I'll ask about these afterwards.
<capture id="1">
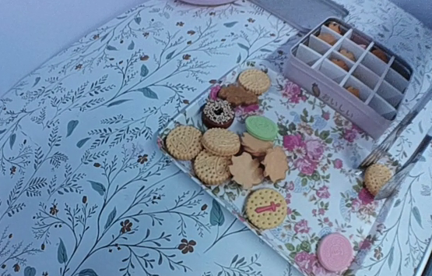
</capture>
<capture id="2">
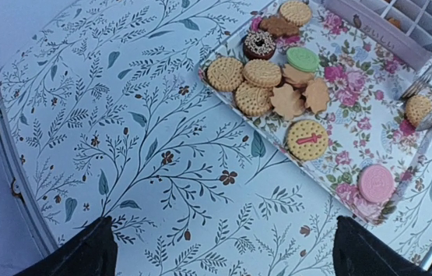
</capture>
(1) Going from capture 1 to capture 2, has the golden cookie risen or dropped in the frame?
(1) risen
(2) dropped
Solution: 1
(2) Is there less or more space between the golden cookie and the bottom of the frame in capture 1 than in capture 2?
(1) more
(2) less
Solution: 2
